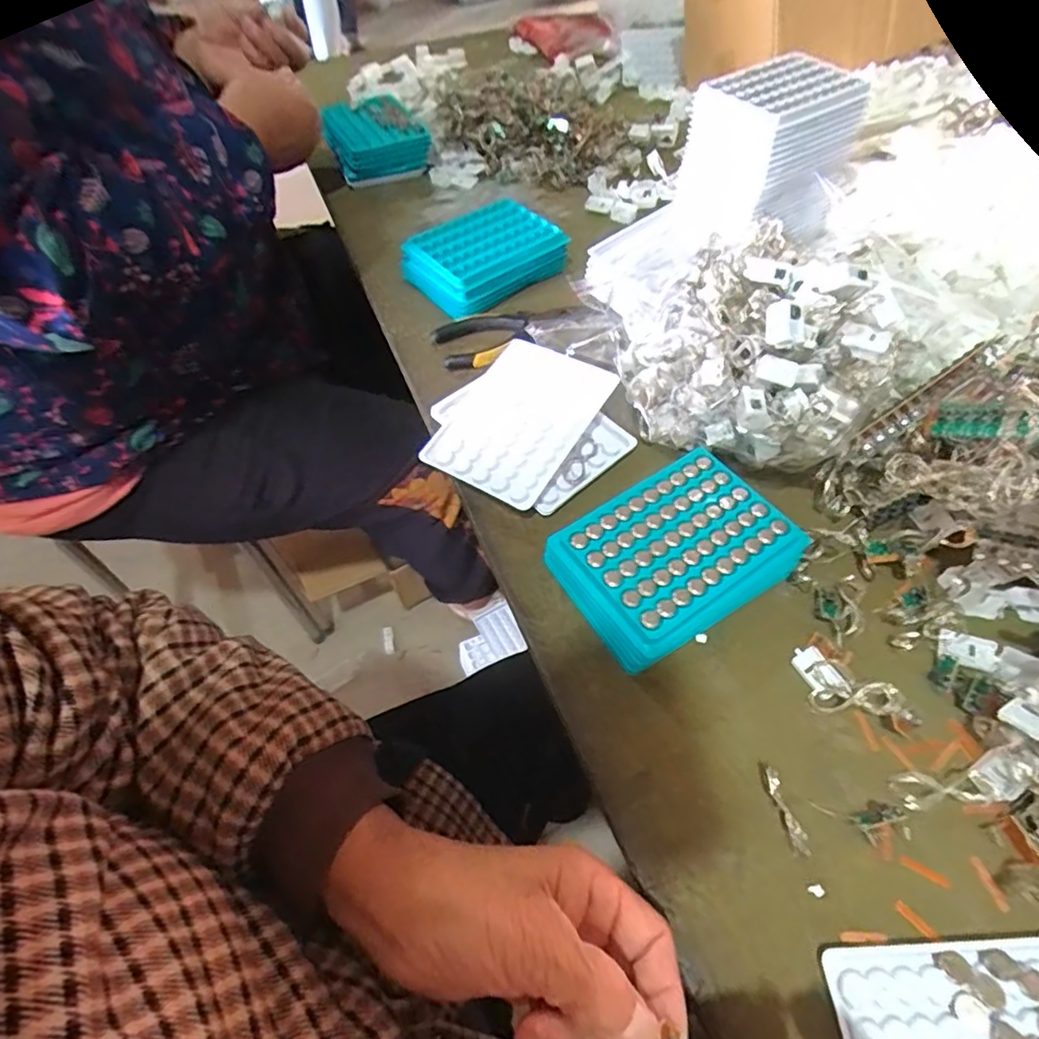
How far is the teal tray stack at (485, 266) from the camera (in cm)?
53.5
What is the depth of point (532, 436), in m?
0.41
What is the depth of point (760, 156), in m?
0.48
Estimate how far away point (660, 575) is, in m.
0.34
